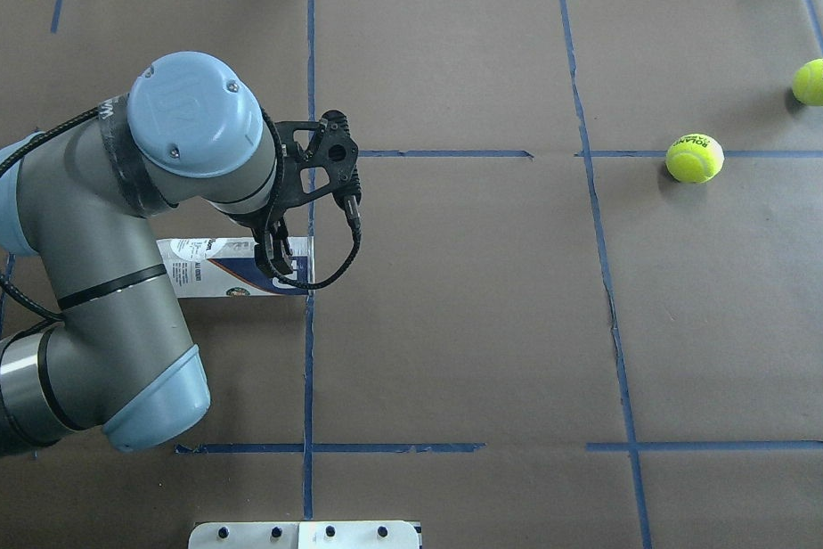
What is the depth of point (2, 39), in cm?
96.7
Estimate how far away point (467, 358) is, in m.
0.794
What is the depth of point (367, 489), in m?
0.739
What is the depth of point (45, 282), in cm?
82.4
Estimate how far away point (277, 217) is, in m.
0.568
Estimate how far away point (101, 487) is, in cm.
73.7
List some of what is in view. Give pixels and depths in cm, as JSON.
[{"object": "Wilson yellow tennis ball", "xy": [818, 81], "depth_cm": 89.0}, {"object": "Roland Garros tennis ball", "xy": [691, 158], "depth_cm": 83.7}]
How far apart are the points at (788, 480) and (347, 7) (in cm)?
86.9
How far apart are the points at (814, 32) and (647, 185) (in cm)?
40.7
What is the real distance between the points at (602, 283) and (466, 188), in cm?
22.1
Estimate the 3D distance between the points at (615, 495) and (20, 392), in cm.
67.1
